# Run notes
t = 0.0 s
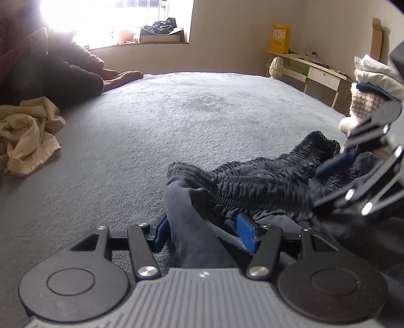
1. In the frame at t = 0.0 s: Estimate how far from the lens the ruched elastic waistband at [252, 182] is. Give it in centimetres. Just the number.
17.0
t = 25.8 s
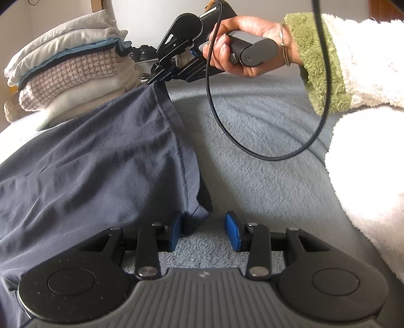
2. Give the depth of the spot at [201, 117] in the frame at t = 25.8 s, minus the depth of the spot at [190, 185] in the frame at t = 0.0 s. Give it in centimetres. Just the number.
15.4
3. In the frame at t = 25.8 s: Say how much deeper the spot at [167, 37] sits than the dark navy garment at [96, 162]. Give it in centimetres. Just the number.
4.7
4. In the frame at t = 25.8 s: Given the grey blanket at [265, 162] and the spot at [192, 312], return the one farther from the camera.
grey blanket at [265, 162]
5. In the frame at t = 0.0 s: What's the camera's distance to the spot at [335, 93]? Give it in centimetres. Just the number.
98.1
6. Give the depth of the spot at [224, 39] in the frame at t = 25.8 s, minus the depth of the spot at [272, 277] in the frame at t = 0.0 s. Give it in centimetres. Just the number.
11.8
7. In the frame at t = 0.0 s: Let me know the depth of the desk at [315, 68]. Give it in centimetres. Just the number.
102.1
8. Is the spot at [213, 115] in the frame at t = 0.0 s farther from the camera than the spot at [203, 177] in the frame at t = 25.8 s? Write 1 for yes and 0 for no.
1
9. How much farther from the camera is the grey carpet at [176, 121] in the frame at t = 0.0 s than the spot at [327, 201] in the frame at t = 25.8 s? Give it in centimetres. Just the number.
13.4
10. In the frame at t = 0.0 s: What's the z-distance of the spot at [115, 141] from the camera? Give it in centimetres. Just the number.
24.7
